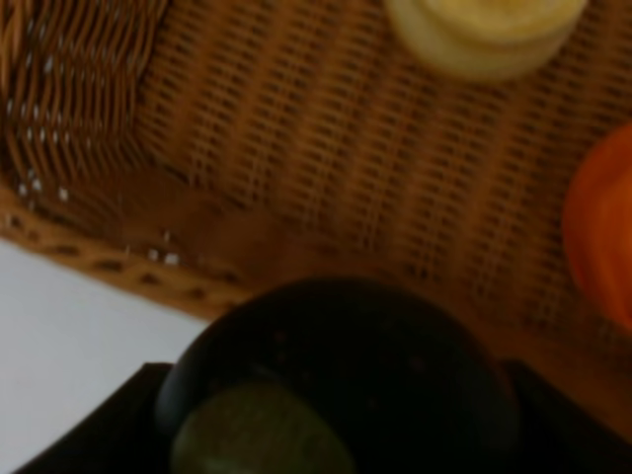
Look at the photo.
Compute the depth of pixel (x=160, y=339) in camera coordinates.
around 10.7 in
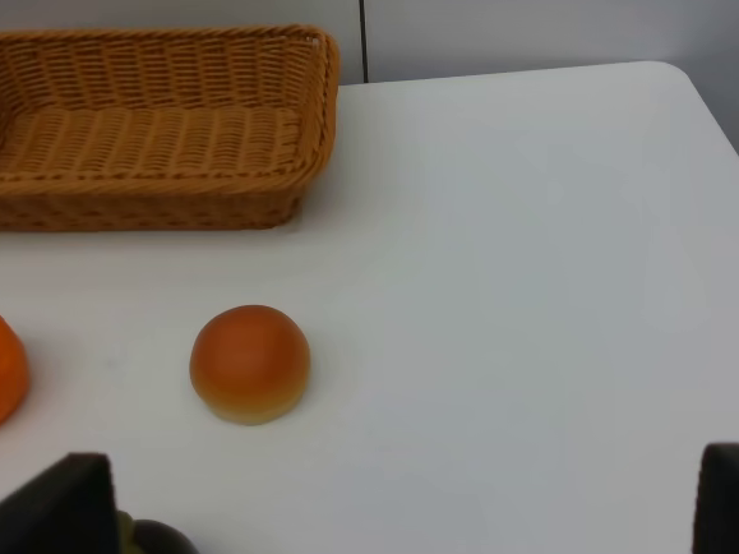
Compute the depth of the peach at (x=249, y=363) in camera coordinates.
around 16.3 in
